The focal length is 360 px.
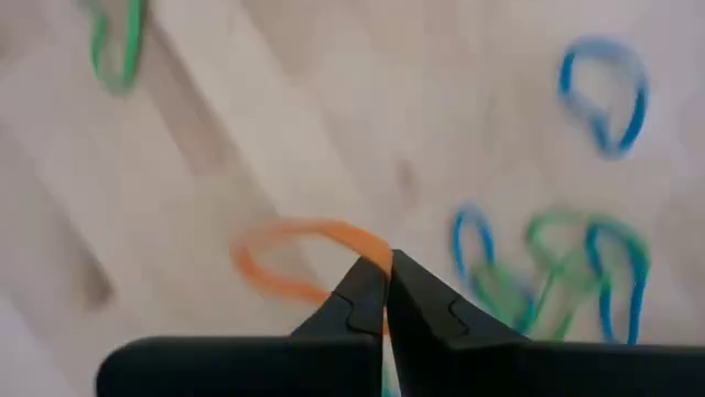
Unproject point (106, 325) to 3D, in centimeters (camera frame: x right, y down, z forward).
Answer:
(-13.0, 6.6, 18.7)

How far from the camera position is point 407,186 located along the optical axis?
202mm

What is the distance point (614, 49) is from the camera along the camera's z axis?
214mm

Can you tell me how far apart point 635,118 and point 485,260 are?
128mm

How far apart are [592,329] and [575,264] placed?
41mm

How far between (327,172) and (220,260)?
0.075 m

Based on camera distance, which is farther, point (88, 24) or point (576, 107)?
point (576, 107)

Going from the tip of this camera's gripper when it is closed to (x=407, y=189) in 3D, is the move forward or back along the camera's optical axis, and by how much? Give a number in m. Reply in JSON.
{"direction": "forward", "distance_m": 0.093}

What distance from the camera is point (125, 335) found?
0.615ft

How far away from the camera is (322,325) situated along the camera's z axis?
6.1 cm

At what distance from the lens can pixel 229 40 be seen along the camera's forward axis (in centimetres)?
19.3

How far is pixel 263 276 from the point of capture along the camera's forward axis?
19.4 cm

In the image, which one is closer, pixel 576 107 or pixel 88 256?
pixel 88 256

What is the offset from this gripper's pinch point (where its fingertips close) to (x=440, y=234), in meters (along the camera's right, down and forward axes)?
(0.039, 0.001, 0.094)

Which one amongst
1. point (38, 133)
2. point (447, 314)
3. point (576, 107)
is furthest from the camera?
point (576, 107)

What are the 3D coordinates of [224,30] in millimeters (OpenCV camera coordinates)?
(-70, -92, 193)

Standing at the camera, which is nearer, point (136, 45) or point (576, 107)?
point (136, 45)

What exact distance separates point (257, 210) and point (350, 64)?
9.6 cm

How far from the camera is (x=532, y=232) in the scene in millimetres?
208

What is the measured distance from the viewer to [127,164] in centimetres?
18.8

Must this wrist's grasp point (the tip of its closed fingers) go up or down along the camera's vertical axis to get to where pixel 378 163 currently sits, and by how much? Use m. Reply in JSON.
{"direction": "up", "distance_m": 0.039}

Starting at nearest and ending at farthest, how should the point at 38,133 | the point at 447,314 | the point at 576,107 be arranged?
the point at 447,314, the point at 38,133, the point at 576,107

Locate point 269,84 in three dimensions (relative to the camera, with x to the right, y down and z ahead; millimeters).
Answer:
(-46, -64, 195)

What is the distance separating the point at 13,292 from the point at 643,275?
0.352 m

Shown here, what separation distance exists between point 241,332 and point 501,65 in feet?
0.691

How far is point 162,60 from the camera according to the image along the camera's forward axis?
0.622ft

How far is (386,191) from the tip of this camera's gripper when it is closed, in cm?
9.5
